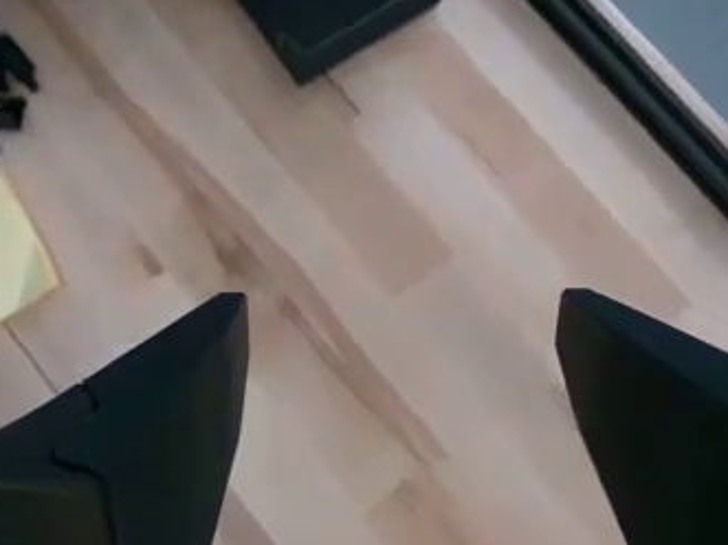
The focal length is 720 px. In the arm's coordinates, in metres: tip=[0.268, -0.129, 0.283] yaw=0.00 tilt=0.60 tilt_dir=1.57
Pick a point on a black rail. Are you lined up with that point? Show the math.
Black rail: at (643, 78)
Where the gripper would land if it went straight down: (374, 371)
Offset right in the image ≈ 0.158 m
Offset up in the image ≈ 0.167 m
Image right, in the arm's axes = (cos(yaw), sin(yaw)) = (cos(0.00), sin(0.00)) = (1.000, 0.000)
Image up, in the arm's axes = (-sin(yaw), cos(yaw)) = (0.000, 1.000)
Move = offset right · image right + offset up · image up = 0.158 · (1.000, 0.000) + 0.167 · (0.000, 1.000) = (0.158, 0.167) m
Target = tip + move = (0.268, -0.129) + (0.158, 0.167) = (0.426, 0.038) m
Length of the move = √(0.158² + 0.167²) = 0.230 m
Lined up (within 0.02 m)? 0.230 ≥ 0.02, so no
